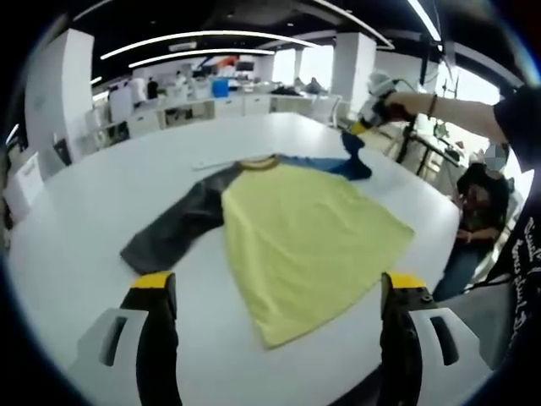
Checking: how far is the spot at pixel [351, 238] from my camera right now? The depth is 302 millimeters.
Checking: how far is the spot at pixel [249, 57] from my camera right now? The depth is 4929 millimeters.
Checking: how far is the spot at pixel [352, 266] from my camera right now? The depth is 255 millimeters.
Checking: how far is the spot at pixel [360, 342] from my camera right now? The depth is 156 millimeters.
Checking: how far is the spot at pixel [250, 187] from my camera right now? The depth is 406 millimeters.
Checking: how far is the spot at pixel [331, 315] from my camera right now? The depth is 191 millimeters.
